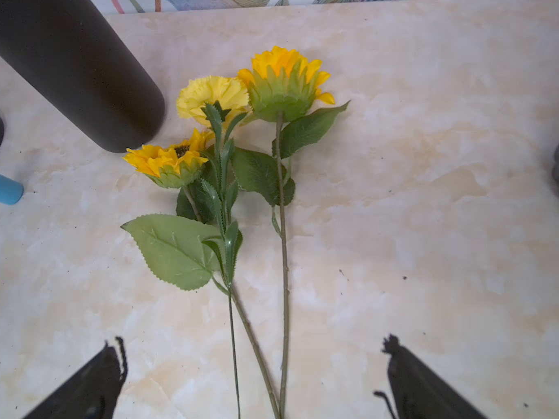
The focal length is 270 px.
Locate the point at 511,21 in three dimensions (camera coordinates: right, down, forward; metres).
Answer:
(0.235, -0.179, 0.306)

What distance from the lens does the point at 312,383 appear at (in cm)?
22.0

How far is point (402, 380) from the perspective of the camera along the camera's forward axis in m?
0.092

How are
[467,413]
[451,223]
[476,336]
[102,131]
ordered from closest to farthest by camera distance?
[467,413] → [476,336] → [451,223] → [102,131]

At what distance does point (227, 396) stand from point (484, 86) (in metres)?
0.357

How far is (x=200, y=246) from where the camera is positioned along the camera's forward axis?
0.808 feet

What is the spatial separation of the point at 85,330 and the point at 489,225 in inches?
15.02

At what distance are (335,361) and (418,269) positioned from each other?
0.321 ft

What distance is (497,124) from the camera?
27.1 centimetres

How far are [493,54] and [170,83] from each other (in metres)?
0.358

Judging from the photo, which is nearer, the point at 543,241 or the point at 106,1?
the point at 543,241

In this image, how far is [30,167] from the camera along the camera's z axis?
1.091ft

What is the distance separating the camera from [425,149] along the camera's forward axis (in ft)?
0.890

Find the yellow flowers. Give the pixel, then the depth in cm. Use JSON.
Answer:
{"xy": [285, 82], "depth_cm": 24.7}

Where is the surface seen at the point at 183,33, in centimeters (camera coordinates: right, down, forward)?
(-13.6, -23.0, 37.0)

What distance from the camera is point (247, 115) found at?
27.6 centimetres

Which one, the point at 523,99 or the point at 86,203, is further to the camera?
the point at 86,203

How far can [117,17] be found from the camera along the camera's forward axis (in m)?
0.406
